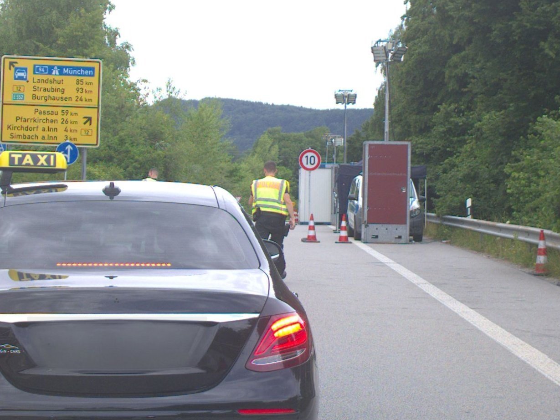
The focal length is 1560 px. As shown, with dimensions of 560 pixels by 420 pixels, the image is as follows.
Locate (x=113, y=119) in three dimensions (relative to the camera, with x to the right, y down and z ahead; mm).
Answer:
(-5549, -3001, 51896)

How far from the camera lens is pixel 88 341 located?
6.17 metres

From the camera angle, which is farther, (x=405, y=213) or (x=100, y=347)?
(x=405, y=213)

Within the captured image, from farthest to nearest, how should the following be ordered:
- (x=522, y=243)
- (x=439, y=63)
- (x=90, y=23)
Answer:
(x=90, y=23), (x=439, y=63), (x=522, y=243)

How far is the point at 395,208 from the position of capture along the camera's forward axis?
4149 centimetres

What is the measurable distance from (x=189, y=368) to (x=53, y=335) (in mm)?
559

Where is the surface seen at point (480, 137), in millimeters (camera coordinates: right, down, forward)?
(7287, -2613, 57257)

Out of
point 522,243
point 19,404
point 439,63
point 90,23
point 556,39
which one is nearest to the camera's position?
point 19,404

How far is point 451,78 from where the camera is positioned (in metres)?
60.5

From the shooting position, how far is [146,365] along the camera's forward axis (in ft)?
20.6

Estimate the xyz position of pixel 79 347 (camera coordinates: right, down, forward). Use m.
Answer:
(-0.80, 0.55, 6.24)

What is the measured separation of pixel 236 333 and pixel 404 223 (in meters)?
35.4

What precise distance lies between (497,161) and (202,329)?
45.2 meters

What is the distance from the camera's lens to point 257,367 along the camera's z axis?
623 cm

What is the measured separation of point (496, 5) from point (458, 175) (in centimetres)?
777

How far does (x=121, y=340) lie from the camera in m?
6.19

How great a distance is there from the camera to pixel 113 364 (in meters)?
6.27

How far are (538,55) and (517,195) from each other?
4.00 m

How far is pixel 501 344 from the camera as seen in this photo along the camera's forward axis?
14.7 meters

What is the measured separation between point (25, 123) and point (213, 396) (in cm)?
4607

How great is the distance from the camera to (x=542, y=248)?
98.3 ft

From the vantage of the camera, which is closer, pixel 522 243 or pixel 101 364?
pixel 101 364

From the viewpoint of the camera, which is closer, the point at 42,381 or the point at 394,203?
the point at 42,381
